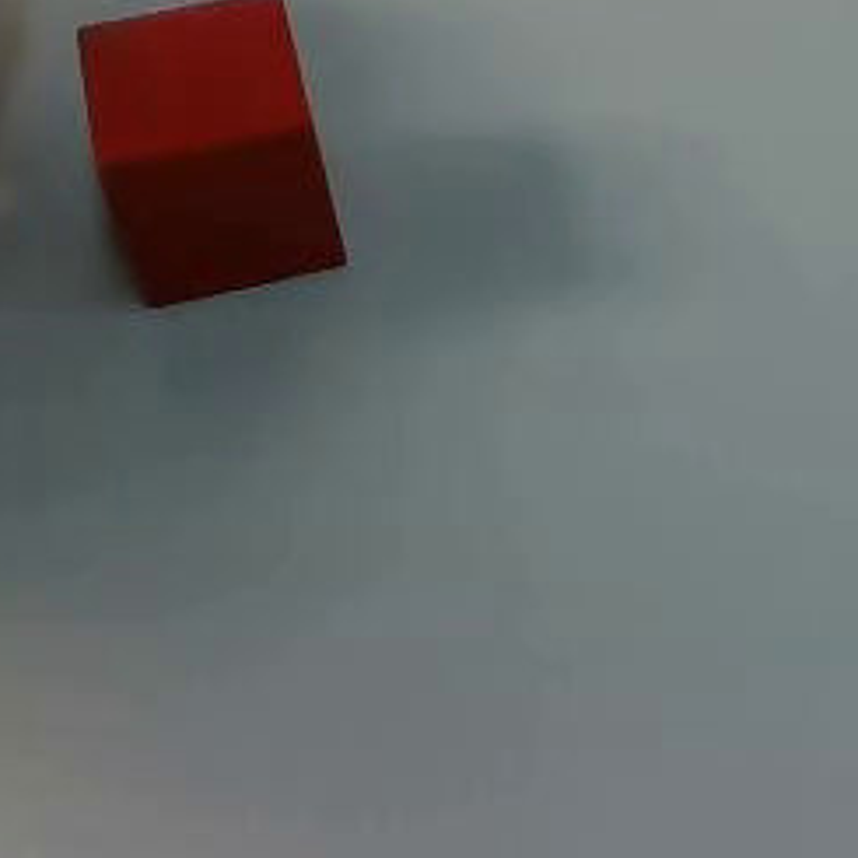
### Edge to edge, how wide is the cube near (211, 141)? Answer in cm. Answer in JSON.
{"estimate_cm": 4.9}

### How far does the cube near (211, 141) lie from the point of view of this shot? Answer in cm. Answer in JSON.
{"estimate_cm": 47.9}

